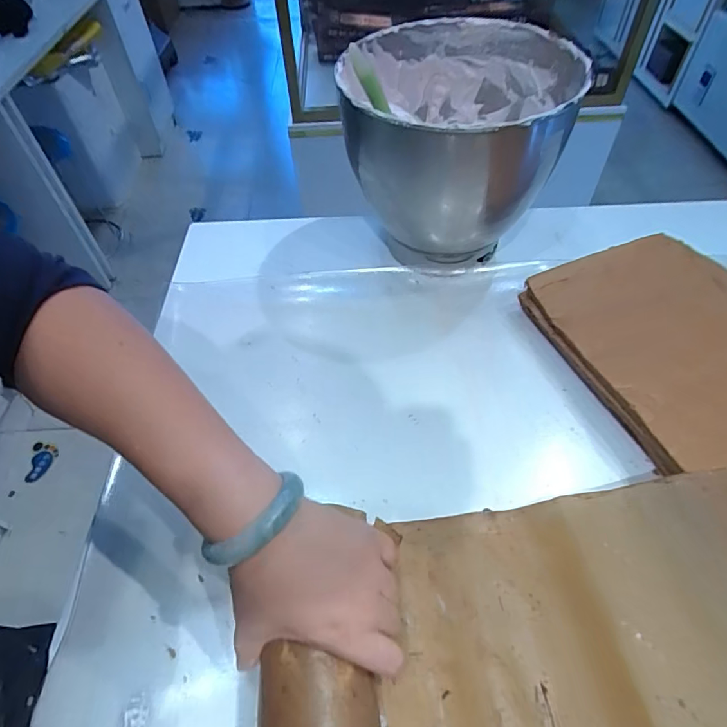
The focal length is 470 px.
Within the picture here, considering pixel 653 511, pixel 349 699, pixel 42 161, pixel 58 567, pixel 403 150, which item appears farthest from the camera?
pixel 42 161

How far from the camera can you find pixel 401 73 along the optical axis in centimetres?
59.0

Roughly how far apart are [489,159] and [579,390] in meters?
0.248

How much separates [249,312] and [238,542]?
0.350 m

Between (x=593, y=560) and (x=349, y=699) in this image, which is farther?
(x=593, y=560)

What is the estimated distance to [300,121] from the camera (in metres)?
1.471

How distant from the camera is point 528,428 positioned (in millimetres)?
463

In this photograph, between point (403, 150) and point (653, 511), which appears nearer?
point (653, 511)

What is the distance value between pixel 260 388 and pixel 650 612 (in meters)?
0.394

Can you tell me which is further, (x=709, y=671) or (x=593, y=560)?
(x=593, y=560)

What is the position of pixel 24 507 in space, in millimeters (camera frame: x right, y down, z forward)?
(-1034, 441, 1442)

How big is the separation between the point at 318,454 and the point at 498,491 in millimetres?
168

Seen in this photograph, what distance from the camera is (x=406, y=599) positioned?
1.211 ft

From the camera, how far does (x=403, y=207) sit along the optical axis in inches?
20.26

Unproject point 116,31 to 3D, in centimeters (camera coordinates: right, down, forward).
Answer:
(-113.1, -151.9, 218.6)

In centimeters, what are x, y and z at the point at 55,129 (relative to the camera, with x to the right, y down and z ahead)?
(-122.9, -93.2, 190.1)

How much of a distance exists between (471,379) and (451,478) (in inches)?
4.69

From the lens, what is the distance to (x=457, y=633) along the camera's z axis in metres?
0.354

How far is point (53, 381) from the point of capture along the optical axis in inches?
10.38

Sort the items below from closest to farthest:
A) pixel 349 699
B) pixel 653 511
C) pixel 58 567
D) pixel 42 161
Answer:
pixel 349 699, pixel 653 511, pixel 58 567, pixel 42 161

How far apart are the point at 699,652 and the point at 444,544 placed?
0.592ft

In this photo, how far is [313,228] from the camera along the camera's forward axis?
0.688m

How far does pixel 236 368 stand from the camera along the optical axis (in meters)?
0.538
